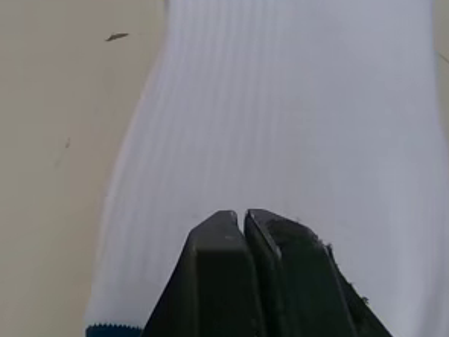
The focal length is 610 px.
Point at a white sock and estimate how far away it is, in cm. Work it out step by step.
Pixel: (288, 104)
Edge pixels: (129, 129), (440, 120)
Size in the image = √((440 − 129)² + (129 − 120)²) = 311 px
Actual size ≈ 8.5 cm
Distance from the camera = focal length × actual size ÷ size in the image = 610 × 8.5 ÷ 311 = 16.7 cm
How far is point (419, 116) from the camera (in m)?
0.163
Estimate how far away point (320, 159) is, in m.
0.152
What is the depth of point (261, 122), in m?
0.163
